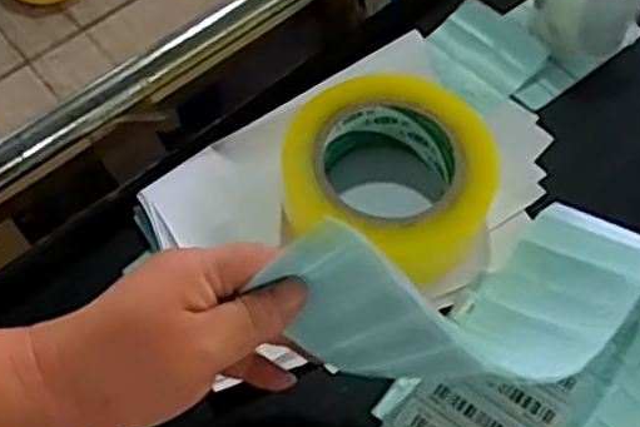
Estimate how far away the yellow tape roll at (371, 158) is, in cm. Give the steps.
Edge pixels: (280, 178), (499, 178)
Physical size ≈ 13.5 cm
Apparent size = 499 - 280 = 219 px
Focal length ≈ 840 px
Depth = focal length × physical size / apparent size = 840 × 13.5 / 219 = 51.8 cm
